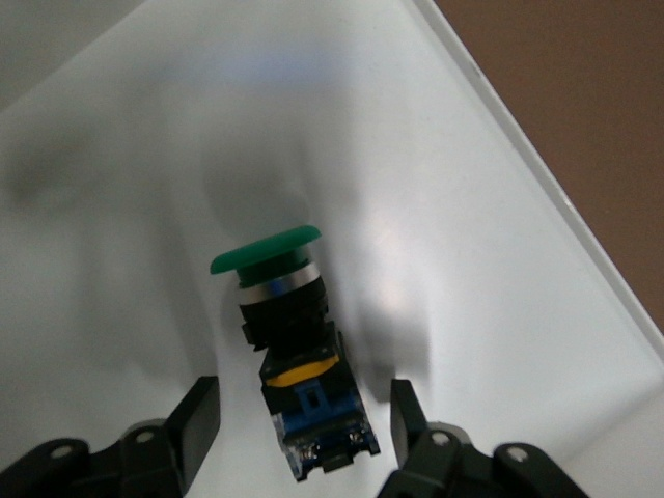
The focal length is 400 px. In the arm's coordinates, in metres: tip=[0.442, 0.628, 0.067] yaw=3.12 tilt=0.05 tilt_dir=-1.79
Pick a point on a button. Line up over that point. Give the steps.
Button: pixel (285, 311)
Going straight down, the gripper lands at: (308, 396)
Error right in the image ~ -0.005 m
Error up in the image ~ 0.043 m
Image right, in the arm's axes = (cos(yaw), sin(yaw)) = (cos(3.12), sin(3.12)) = (-1.000, 0.022)
Image up, in the arm's axes = (-sin(yaw), cos(yaw)) = (-0.022, -1.000)
Move = error right * image right + error up * image up = -0.005 * (-1.000, 0.022) + 0.043 * (-0.022, -1.000) = (0.004, -0.043) m
Goal = tip + move = (0.442, 0.628) + (0.004, -0.043) = (0.446, 0.585) m
Distance to move = sqrt(0.004**2 + (-0.043)**2) = 0.043 m
Already lined up (within 0.02 m)? 0.043 >= 0.02, so no
